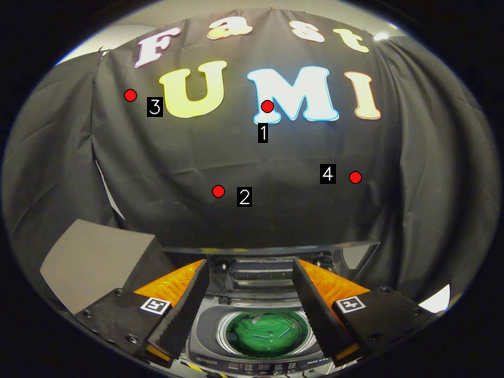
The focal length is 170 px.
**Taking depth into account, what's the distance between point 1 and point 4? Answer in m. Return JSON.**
{"estimate_m": 0.578}

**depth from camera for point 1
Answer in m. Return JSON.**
{"estimate_m": 0.619}

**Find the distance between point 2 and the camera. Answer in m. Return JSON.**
{"estimate_m": 0.795}

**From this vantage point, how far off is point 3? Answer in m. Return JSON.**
{"estimate_m": 0.540}

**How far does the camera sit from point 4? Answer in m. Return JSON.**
{"estimate_m": 0.745}

